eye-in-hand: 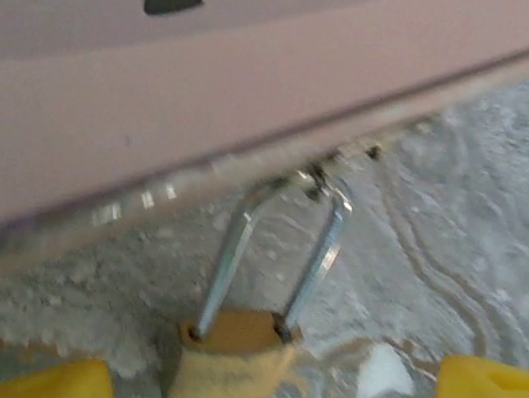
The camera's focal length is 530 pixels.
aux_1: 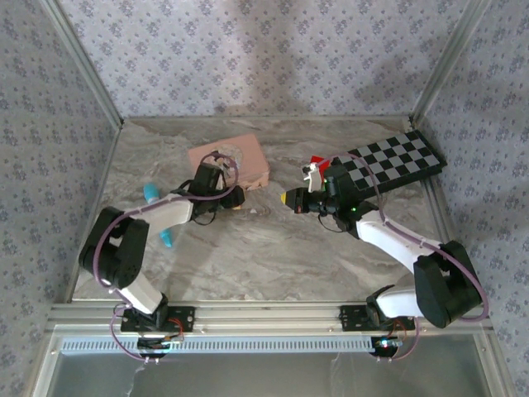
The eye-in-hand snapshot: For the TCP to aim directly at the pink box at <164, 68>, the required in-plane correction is 1.2 centimetres left and 5.9 centimetres up.
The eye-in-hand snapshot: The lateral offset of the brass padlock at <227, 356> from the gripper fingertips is 1.0 centimetres left.
